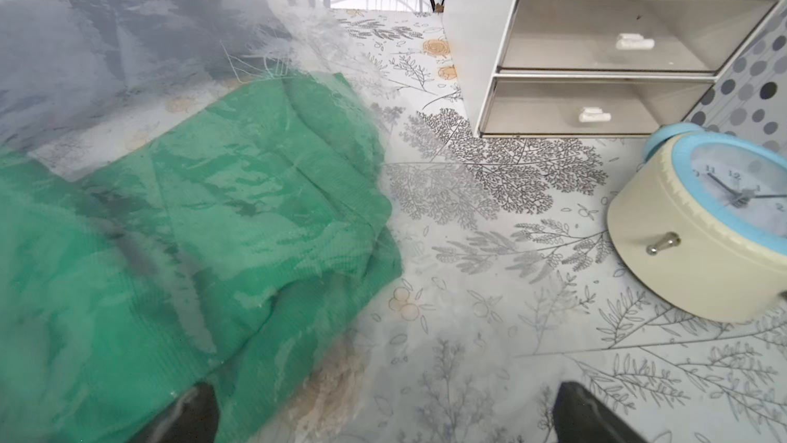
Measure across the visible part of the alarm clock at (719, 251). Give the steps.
True size ≈ 9.3 cm
Opposite edges: (685, 310), (777, 154)
Apparent size = sqrt((777 - 685)^2 + (310 - 154)^2) = 181 px
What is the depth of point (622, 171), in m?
0.245
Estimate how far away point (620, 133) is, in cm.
26.5
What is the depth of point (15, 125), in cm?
24.8
